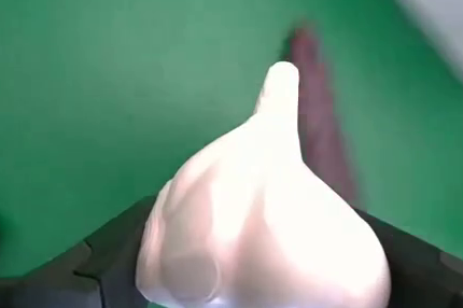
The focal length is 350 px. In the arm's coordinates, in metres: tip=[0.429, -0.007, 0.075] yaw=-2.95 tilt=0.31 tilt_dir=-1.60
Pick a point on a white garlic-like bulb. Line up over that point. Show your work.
White garlic-like bulb: pixel (261, 249)
Spot straight below the gripper: (256, 214)
Gap right in the image ≈ -0.006 m
Gap up in the image ≈ 0.002 m
Image right, in the arm's axes = (cos(yaw), sin(yaw)) = (cos(-2.95), sin(-2.95)) = (-0.982, -0.190)
Image up, in the arm's axes = (-sin(yaw), cos(yaw)) = (0.190, -0.982)
Move = gap right * image right + gap up * image up = -0.006 * (-0.982, -0.190) + 0.002 * (0.190, -0.982) = (0.006, -0.001) m
New position = tip + move = (0.429, -0.007) + (0.006, -0.001) = (0.435, -0.008) m
Distance to move = sqrt(0.006^2 + (-0.001)^2) = 0.006 m
Lined up before the move (within 0.02 m)? 0.006 < 0.02, so yes
